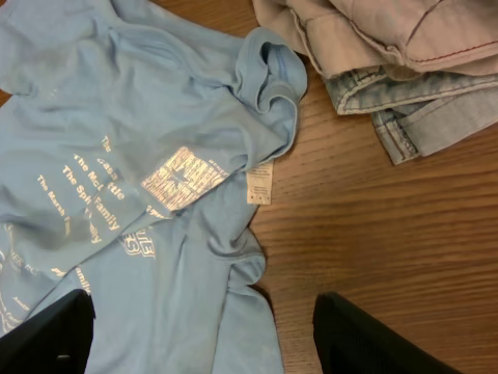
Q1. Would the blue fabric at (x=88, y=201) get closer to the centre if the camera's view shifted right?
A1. no

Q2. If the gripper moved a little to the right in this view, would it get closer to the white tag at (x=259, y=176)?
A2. yes

